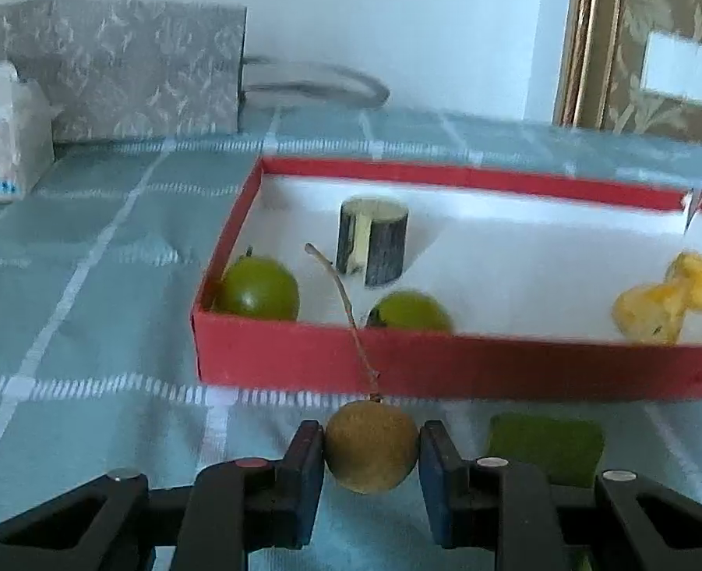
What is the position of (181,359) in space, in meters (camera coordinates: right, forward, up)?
(-0.072, 0.238, -0.031)

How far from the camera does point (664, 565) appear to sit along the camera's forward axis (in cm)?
6.2

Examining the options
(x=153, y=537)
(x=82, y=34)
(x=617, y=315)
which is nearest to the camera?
(x=153, y=537)

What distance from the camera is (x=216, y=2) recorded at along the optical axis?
0.723 meters

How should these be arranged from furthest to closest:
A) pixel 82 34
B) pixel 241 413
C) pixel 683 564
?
pixel 82 34
pixel 241 413
pixel 683 564

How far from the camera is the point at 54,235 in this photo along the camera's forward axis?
331 mm

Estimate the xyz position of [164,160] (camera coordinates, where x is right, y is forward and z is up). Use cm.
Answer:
(-15.4, 45.9, 10.3)

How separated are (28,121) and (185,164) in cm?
13.3

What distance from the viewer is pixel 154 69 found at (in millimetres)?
474

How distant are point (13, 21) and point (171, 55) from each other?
0.520 feet

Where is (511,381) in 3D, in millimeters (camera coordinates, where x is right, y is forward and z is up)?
(63, 221, -38)

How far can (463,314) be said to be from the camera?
0.916 feet

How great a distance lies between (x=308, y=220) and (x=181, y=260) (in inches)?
3.45

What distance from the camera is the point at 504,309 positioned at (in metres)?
0.286

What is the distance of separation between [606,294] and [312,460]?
0.797 ft

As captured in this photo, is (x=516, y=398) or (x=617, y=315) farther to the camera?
(x=617, y=315)

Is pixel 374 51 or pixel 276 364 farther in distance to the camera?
pixel 374 51

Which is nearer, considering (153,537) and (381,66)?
(153,537)

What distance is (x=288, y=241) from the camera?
334mm

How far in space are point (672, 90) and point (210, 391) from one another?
81.9 cm

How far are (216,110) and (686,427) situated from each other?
0.438 metres

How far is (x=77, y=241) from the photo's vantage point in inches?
12.80

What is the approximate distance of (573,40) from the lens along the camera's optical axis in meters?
0.696
